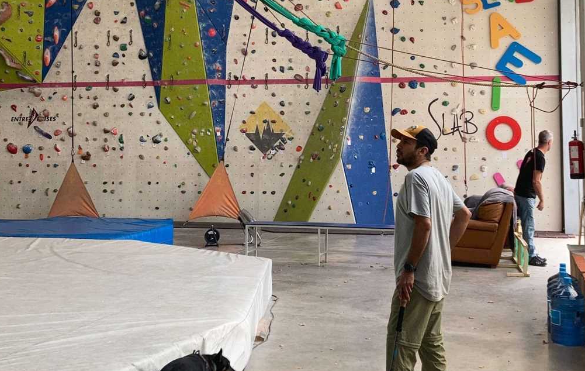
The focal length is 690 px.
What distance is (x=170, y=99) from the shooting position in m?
9.99

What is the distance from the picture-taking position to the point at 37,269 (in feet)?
14.9

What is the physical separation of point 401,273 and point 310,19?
7.33 meters

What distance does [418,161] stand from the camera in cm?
291

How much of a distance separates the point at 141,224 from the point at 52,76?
13.6 feet

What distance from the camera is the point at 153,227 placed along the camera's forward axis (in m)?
7.04

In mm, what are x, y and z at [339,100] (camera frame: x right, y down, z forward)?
(645, -1156, 9430)

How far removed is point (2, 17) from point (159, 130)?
2.94 meters

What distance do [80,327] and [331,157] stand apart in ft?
21.6

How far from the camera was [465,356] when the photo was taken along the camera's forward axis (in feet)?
12.9

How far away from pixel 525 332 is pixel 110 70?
7607 millimetres

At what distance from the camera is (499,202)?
21.9 feet

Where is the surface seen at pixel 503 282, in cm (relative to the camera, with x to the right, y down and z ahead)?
(186, 86, 602)

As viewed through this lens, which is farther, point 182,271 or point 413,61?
point 413,61

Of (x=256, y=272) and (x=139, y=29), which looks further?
(x=139, y=29)

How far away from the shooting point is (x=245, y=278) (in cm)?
432

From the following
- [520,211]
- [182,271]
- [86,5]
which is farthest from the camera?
[86,5]

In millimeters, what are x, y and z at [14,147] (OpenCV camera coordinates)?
(-4140, -567, 10502)

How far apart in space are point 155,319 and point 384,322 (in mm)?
1936

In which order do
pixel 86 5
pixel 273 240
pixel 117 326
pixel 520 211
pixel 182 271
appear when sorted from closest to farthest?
pixel 117 326 → pixel 182 271 → pixel 520 211 → pixel 273 240 → pixel 86 5

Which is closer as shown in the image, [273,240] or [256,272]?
[256,272]

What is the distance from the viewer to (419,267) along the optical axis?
2.77 meters

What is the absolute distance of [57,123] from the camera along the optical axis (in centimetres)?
1037
